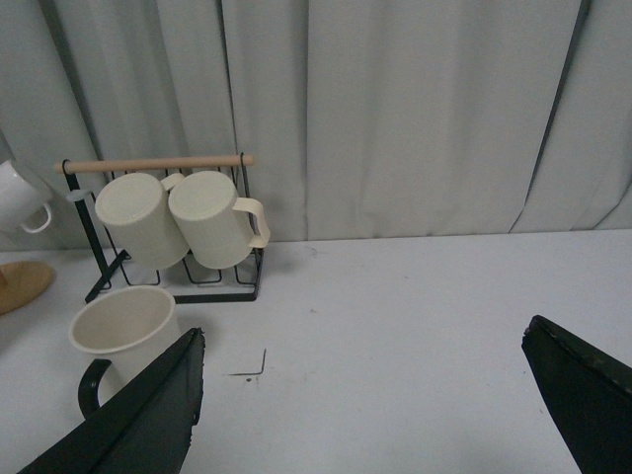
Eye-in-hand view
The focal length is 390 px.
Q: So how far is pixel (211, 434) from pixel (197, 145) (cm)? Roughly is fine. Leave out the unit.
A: 35
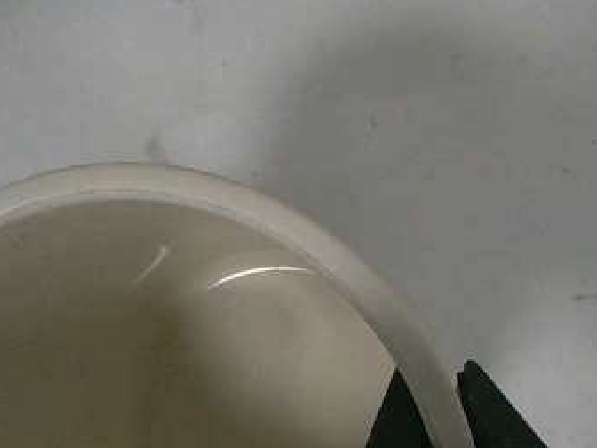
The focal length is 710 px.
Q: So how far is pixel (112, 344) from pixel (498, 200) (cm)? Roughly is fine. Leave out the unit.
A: 11
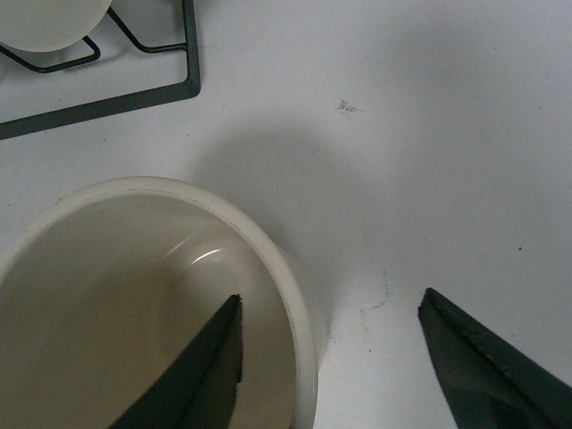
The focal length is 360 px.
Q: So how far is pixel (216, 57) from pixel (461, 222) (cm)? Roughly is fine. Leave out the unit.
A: 16
